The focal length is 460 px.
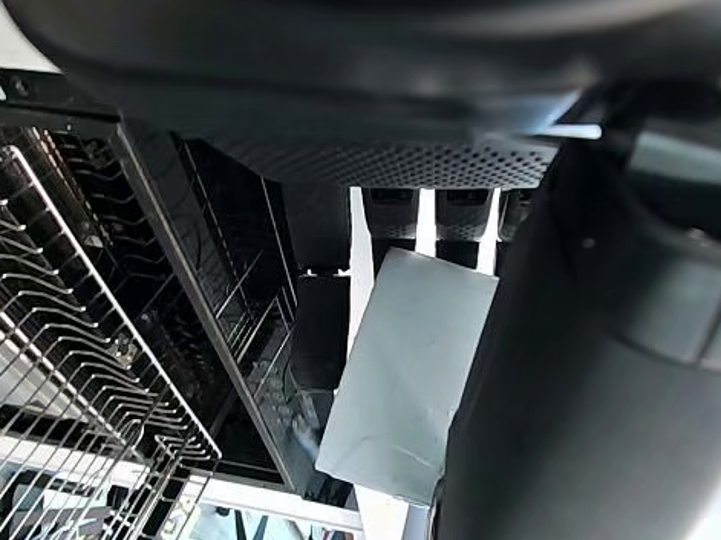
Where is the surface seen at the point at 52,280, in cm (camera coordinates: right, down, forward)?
(-25.7, 1.2, 43.7)

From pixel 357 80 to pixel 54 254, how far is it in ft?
1.467

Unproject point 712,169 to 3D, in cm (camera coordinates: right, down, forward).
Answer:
(3.2, -1.0, 3.9)

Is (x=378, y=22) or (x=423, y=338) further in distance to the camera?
(x=423, y=338)

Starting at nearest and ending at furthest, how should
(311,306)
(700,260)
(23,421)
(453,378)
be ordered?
(700,260)
(453,378)
(311,306)
(23,421)

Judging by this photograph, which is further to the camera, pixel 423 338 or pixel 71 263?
pixel 71 263

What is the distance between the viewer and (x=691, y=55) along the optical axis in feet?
0.127

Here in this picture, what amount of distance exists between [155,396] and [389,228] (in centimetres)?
51.8

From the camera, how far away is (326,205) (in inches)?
5.10

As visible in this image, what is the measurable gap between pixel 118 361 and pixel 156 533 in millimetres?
268

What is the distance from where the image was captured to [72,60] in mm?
53

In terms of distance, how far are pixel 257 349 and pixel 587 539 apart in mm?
425

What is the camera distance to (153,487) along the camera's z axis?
25.21 inches

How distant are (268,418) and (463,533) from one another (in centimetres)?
49.8

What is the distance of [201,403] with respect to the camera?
583 millimetres

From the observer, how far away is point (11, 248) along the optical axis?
414 mm

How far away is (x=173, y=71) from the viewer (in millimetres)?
50

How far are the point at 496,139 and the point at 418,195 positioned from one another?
0.190 feet

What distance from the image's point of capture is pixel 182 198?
1.092 feet

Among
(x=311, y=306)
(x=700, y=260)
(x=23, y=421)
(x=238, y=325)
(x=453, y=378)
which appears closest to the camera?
(x=700, y=260)

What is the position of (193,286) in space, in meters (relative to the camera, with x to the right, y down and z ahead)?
(-0.126, 0.015, 0.380)

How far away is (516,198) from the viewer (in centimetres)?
12.4

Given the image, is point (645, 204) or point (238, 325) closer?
point (645, 204)
